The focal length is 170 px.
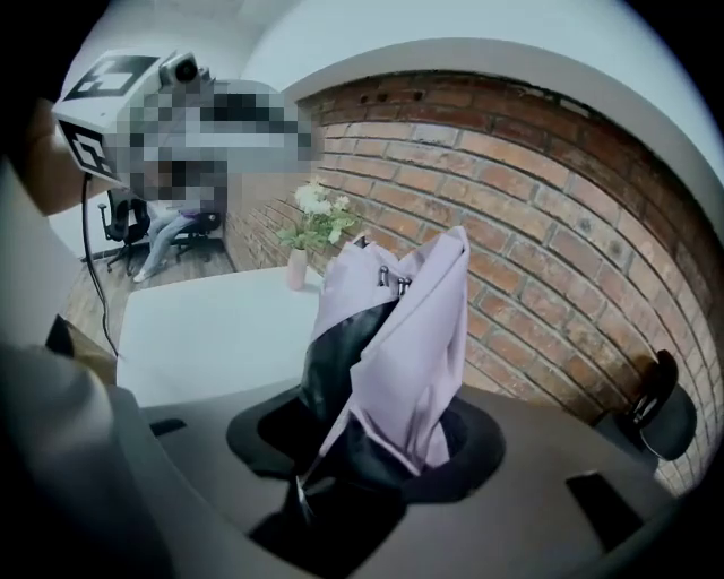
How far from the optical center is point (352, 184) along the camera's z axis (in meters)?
0.47

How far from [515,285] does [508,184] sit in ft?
0.65

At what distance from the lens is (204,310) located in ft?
1.04

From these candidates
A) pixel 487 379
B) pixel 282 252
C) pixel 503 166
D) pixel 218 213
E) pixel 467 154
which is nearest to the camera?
pixel 503 166

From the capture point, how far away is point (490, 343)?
0.32 m

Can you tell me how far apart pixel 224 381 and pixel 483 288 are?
522 mm

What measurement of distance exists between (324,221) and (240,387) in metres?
0.42

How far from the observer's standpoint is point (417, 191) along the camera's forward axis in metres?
0.36

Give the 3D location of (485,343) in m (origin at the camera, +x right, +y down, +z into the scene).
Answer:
(0.272, 0.120, 0.325)

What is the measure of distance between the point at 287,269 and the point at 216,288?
21.0 cm

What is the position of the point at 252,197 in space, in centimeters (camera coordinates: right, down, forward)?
(-76.7, -63.8, 97.9)

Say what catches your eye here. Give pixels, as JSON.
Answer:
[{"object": "folded umbrella", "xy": [397, 339]}, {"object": "brick wall", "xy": [543, 202]}, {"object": "black chair", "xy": [662, 412]}]

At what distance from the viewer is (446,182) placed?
1.034 feet

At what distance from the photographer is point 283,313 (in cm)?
40.6

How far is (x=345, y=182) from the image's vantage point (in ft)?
1.58

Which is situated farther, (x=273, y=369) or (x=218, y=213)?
(x=218, y=213)

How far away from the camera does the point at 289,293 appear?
0.48 m

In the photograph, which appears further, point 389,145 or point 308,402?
point 389,145
